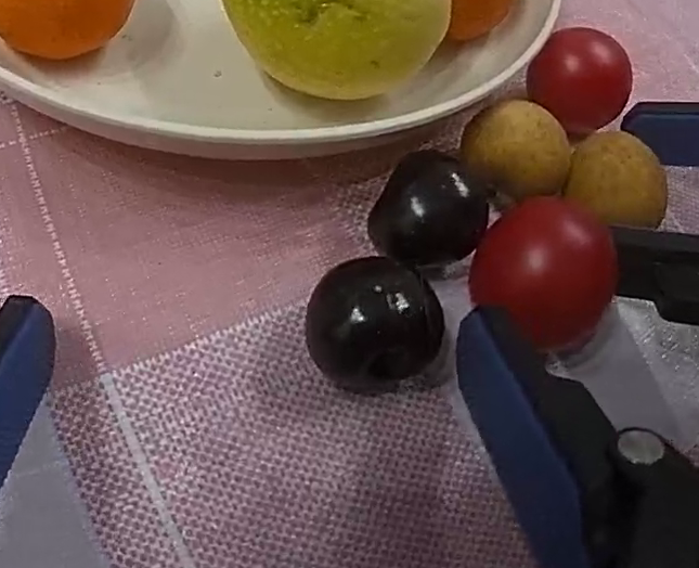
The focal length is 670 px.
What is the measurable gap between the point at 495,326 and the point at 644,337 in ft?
0.213

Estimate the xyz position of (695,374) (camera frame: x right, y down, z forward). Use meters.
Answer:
(0.087, 0.027, 0.151)

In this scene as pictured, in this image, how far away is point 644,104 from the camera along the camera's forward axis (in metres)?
0.169

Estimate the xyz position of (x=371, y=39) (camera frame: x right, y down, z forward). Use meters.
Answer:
(0.005, -0.049, 0.130)

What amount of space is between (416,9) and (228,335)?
0.077 m

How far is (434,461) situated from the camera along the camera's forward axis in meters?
0.129

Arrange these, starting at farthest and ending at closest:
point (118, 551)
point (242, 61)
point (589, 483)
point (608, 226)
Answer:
point (242, 61) > point (608, 226) > point (118, 551) > point (589, 483)

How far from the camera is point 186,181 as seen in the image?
14.5 cm

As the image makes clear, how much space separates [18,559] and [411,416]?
7.9 cm

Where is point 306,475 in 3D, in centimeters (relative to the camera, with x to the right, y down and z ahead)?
(-0.7, 3.6, 12.3)

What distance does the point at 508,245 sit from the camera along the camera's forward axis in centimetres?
13.0

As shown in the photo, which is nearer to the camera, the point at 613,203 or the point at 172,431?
the point at 172,431

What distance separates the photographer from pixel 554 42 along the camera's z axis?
16.0 cm

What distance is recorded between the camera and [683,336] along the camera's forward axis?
6.13 inches

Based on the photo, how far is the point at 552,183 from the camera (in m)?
0.146

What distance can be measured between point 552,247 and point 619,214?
3.0cm

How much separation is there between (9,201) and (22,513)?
0.068m

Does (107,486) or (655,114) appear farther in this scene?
(655,114)

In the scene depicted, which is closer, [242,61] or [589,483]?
[589,483]

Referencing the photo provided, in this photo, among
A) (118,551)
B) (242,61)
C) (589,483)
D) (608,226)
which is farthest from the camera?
(242,61)

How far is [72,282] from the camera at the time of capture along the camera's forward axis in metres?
0.128

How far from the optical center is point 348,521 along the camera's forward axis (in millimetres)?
121

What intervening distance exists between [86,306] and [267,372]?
38 mm
